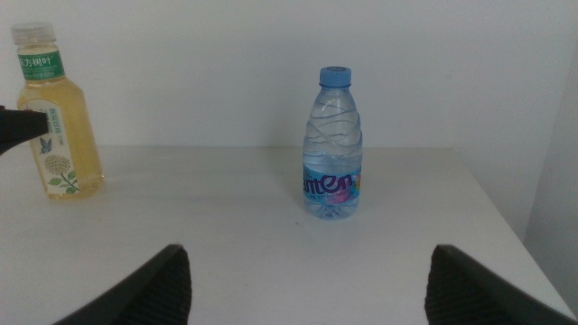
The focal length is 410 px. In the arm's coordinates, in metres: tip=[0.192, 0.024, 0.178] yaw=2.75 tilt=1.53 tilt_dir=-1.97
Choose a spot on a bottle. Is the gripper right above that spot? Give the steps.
Bottle: pixel (334, 138)
Going straight down, the gripper lands: below the image
Offset right in the image: about 0.039 m
Offset up in the image: about 0.303 m
Image right, in the arm's axes = (cos(yaw), sin(yaw)) = (cos(2.75), sin(2.75)) = (-0.924, 0.382)
Image up, in the arm's axes = (-sin(yaw), cos(yaw)) = (-0.382, -0.924)
Move = offset right * image right + offset up * image up = 0.039 * (-0.924, 0.382) + 0.303 * (-0.382, -0.924) = (-0.152, -0.265) m
New position = tip + move = (0.192, 0.024) + (-0.152, -0.265) = (0.040, -0.241) m
Distance to move = sqrt((-0.152)^2 + (-0.265)^2) = 0.305 m
Lined up (within 0.02 m)? 0.305 >= 0.02, so no
